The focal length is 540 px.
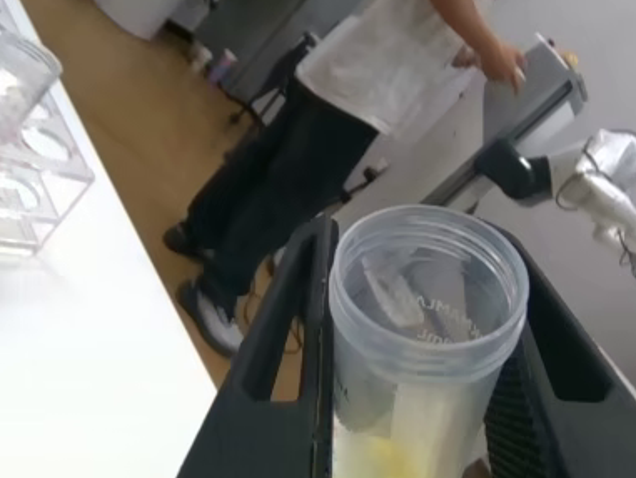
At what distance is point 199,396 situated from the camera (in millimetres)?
377

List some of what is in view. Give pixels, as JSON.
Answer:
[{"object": "tube", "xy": [424, 348]}]

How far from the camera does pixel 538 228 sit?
298.2 cm

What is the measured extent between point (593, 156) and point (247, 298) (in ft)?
4.037

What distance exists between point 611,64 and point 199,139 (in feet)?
7.196

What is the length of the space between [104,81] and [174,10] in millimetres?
885

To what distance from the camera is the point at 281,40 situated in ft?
10.713

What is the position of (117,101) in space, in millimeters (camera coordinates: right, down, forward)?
(-805, -556, 2283)

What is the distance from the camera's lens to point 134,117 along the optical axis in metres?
2.283

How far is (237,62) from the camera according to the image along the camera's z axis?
3298 mm

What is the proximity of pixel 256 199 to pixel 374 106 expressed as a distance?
0.395 metres

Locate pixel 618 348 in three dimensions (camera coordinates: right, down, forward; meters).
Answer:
(1.577, 0.573, 2.696)

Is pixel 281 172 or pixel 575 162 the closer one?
pixel 281 172

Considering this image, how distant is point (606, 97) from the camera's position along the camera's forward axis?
9.262ft

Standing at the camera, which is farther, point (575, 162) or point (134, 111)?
point (134, 111)

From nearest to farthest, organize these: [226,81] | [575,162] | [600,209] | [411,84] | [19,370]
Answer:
[19,370] → [411,84] → [600,209] → [575,162] → [226,81]

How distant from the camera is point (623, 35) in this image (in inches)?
110.33

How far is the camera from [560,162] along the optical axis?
176.9cm
